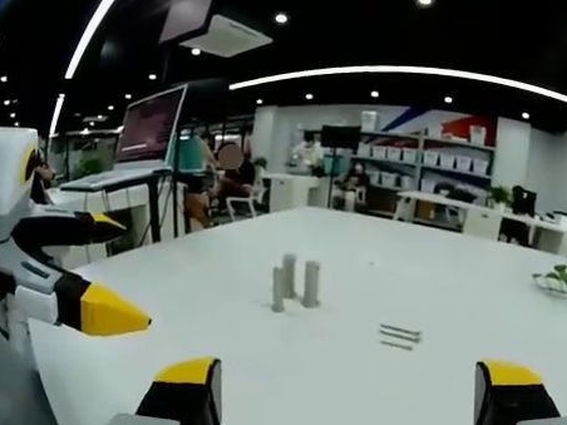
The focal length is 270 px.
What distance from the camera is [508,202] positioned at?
2400 millimetres

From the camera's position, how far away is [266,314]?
1.115 feet

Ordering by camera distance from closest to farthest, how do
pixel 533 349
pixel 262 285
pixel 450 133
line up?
1. pixel 533 349
2. pixel 262 285
3. pixel 450 133

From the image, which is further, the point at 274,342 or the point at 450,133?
the point at 450,133

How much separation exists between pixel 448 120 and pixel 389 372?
5649 mm

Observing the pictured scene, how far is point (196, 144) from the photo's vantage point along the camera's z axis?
1.844 m

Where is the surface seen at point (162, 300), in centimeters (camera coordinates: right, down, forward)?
(-18.7, 12.2, 35.5)

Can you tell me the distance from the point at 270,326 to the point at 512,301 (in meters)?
0.443

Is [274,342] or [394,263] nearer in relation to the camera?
[274,342]

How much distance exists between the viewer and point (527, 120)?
3395mm

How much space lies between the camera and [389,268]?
0.512m

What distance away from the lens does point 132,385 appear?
186mm

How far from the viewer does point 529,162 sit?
3.426m

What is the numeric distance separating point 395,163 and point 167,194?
440.8cm

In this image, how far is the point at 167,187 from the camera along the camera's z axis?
81.11 inches

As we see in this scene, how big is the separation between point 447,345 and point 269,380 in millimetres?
220

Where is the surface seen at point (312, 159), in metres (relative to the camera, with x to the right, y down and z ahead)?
(0.505, -0.946, 4.692)

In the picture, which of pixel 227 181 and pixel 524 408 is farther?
pixel 227 181

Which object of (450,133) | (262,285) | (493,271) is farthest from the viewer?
(450,133)

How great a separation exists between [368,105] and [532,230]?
403.8 centimetres

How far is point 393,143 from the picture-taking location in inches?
196.76

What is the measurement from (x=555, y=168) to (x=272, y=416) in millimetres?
6090

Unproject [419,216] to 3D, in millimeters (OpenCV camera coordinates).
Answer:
(2518, 26, 4513)
